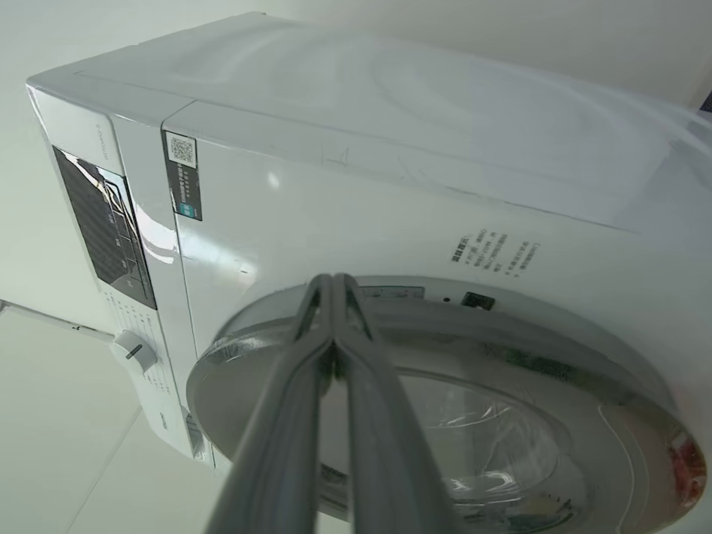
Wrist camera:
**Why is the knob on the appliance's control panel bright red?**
It isn't red; it's white or silvery.

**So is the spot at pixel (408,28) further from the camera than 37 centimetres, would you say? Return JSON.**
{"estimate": true}

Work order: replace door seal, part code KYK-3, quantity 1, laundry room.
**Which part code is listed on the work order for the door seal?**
KYK-3

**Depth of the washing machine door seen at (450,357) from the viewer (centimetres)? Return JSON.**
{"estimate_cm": 23.3}

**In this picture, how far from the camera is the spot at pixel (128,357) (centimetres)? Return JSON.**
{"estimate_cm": 40.7}

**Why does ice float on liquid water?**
Ice is less dense than liquid water because its molecules are spaced farther apart when frozen.

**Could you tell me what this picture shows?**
A gripper is in front of a white front-loading washing machine with a round door, a control knob and a dark panel, seen at a tilt.

